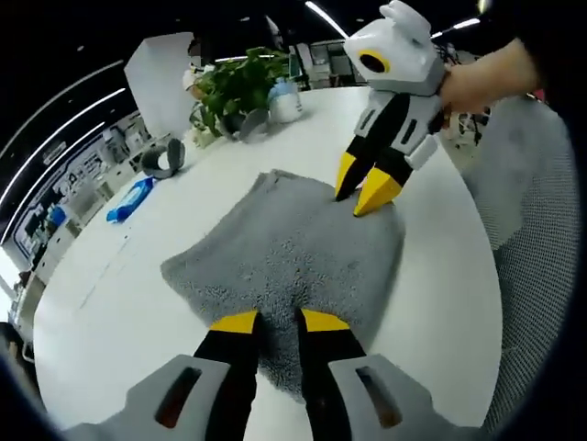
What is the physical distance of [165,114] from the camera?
226.9 cm

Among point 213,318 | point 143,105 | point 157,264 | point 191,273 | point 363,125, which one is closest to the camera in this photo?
point 213,318

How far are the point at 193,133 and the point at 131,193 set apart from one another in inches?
11.63

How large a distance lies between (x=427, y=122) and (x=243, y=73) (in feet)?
1.78

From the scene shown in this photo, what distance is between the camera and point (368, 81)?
14.2 cm

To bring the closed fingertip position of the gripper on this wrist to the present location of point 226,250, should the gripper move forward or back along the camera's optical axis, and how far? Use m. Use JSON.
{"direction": "forward", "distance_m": 0.038}

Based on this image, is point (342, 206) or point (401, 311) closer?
point (401, 311)

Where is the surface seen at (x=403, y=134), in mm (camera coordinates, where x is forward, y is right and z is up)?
(130, 98, 75)

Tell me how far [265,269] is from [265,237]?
3.4cm

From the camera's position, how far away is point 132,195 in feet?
1.41

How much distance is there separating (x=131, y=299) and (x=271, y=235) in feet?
0.72

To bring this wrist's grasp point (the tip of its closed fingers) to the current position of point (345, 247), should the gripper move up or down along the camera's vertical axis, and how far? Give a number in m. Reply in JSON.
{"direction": "up", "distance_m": 0.032}

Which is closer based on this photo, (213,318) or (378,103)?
(213,318)

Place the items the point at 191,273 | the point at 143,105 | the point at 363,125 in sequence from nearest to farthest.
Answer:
the point at 191,273
the point at 363,125
the point at 143,105

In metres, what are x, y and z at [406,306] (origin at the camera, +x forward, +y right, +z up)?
(0.125, 0.097, -0.067)

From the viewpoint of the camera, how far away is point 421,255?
0.15 metres

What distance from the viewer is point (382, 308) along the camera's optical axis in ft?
0.43

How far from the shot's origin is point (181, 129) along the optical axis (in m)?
2.42

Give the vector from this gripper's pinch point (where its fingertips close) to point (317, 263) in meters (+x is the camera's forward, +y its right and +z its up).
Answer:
(0.017, 0.025, 0.021)

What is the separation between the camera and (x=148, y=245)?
26.6 centimetres

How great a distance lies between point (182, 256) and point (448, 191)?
337 mm

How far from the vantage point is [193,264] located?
0.15 metres

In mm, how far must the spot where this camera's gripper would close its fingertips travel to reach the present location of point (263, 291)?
15

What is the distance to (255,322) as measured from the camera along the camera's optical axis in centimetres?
9.9

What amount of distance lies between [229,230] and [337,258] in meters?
0.11

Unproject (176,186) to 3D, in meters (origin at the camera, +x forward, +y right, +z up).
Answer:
(0.421, -0.274, 0.093)

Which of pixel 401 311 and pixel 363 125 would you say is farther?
pixel 363 125
